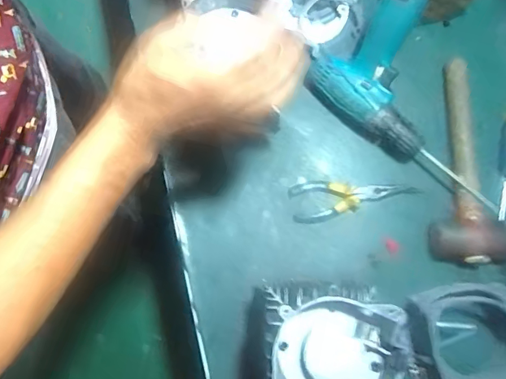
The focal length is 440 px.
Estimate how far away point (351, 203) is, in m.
0.612
